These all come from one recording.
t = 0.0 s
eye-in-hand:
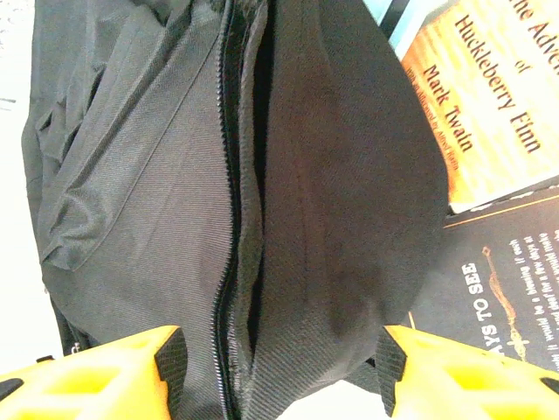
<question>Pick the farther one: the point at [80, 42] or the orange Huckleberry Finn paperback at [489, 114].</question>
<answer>the point at [80, 42]</answer>
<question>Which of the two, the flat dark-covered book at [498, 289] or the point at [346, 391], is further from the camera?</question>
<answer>the point at [346, 391]</answer>
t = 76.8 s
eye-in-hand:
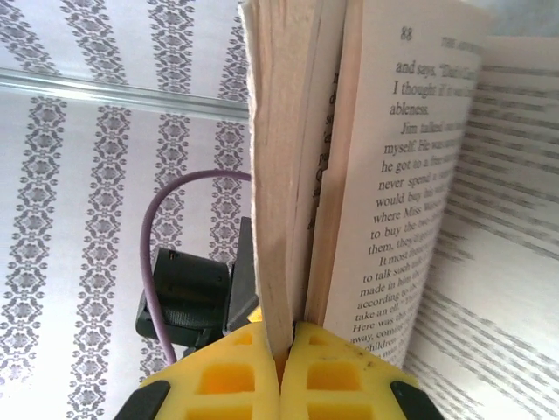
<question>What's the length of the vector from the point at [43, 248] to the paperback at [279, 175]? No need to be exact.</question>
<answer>32 inches</answer>
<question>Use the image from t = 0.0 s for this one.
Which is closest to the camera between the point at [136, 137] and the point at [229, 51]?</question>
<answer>the point at [229, 51]</answer>
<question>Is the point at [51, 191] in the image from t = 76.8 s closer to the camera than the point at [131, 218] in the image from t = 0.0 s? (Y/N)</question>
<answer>N</answer>
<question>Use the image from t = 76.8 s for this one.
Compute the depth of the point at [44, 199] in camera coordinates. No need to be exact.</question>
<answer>29 inches</answer>
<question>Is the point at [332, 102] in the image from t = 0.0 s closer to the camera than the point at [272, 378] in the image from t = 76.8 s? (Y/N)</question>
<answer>N</answer>
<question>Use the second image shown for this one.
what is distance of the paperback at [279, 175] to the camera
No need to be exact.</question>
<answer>3 inches</answer>
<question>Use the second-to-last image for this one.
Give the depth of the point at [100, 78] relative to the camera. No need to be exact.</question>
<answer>10 inches</answer>
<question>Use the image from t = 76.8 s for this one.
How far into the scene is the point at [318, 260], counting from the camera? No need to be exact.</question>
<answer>4 inches</answer>
